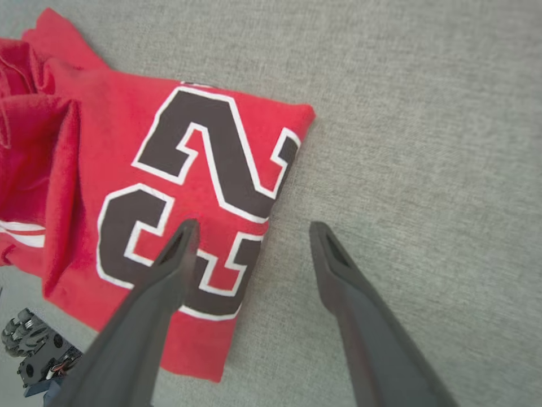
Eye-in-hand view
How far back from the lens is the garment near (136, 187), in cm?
11.3cm
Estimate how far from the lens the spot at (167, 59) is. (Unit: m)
0.158m
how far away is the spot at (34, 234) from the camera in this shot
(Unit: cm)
16.1cm
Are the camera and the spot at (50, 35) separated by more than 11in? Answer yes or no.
no
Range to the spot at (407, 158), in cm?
12.4cm
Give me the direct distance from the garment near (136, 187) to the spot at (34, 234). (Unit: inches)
4.3in
